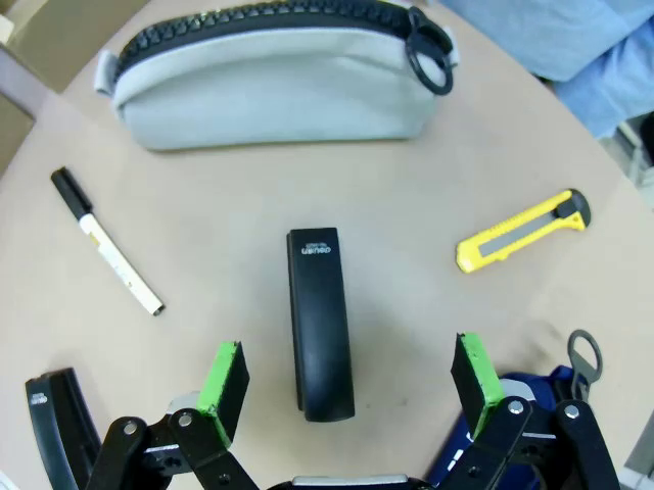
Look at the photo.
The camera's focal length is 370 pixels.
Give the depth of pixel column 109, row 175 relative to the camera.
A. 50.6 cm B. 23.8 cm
B. 23.8 cm
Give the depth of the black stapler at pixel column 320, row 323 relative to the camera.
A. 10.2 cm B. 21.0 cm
B. 21.0 cm
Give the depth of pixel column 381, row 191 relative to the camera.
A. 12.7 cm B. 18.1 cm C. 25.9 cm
C. 25.9 cm
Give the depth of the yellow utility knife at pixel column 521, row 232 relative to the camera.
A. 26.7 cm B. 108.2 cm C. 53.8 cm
A. 26.7 cm
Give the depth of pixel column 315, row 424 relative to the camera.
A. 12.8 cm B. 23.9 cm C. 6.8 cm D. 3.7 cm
B. 23.9 cm
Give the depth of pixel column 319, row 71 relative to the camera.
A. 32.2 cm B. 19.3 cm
B. 19.3 cm
